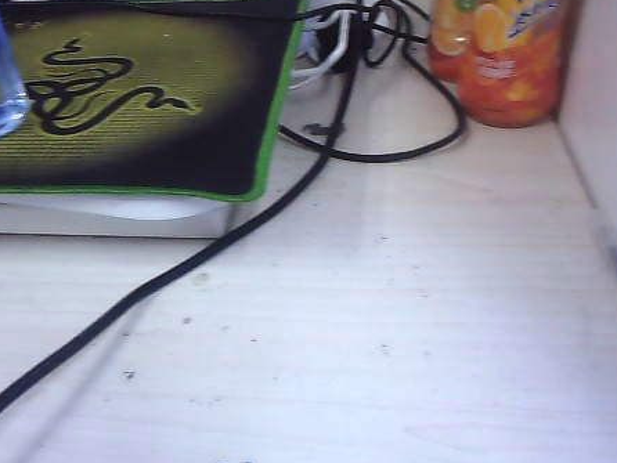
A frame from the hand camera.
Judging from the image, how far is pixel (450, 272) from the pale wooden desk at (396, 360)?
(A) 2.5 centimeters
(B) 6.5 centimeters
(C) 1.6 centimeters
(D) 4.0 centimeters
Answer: (B)
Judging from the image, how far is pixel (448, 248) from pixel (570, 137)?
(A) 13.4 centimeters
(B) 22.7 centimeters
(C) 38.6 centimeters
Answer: (A)
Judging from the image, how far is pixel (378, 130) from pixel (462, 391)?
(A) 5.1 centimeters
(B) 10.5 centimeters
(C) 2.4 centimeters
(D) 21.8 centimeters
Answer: (D)
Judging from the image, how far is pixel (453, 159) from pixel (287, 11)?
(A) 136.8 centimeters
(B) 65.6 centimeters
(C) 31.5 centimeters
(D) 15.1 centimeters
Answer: (D)
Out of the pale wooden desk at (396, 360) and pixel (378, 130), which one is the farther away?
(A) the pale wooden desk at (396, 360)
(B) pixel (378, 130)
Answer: (B)
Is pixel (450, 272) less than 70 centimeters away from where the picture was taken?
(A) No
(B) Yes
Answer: (B)
